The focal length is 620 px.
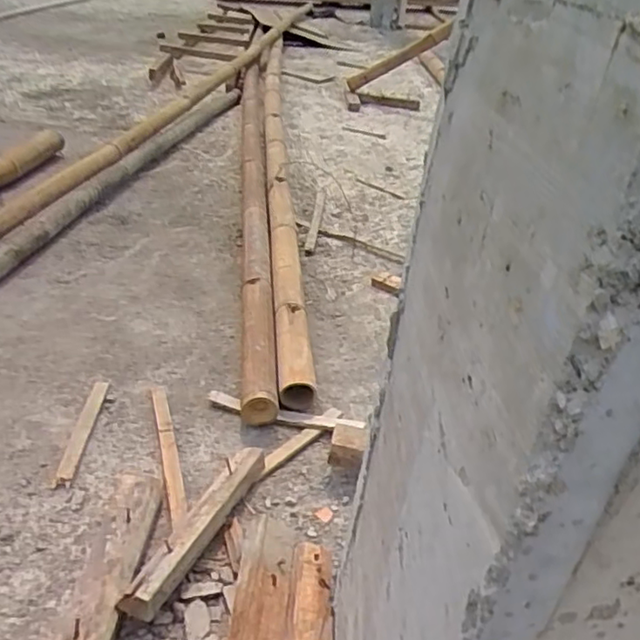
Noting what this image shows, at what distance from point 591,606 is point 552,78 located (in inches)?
8.83

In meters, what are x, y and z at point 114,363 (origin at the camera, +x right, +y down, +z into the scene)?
(-0.367, 0.077, 1.108)

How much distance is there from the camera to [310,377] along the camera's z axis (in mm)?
1045

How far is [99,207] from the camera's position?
5.327 ft

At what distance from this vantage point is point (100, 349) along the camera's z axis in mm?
1136

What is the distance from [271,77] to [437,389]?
8.752 feet

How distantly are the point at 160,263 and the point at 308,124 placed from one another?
4.372 feet

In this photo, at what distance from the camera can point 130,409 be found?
101.8cm

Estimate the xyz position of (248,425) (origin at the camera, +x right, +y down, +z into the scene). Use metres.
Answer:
(-0.118, 0.174, 1.019)

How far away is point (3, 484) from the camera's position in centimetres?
87.3

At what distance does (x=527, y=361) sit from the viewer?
0.24 meters

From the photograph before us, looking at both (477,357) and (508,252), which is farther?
(477,357)

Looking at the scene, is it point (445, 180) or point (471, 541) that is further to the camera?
point (445, 180)

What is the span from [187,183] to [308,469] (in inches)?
46.00

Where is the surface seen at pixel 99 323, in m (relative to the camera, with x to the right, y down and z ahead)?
(-0.426, 0.008, 1.198)

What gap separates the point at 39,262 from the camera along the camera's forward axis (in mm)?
1346

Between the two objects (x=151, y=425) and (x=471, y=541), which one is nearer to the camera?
(x=471, y=541)

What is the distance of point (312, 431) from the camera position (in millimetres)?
1009

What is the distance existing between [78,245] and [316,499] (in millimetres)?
899

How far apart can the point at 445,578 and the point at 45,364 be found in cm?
93.2

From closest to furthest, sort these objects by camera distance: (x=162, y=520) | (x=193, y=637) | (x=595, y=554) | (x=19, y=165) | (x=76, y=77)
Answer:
(x=595, y=554) → (x=193, y=637) → (x=162, y=520) → (x=19, y=165) → (x=76, y=77)

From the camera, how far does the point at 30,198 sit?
1.52 m

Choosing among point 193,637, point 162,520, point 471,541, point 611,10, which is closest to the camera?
point 611,10
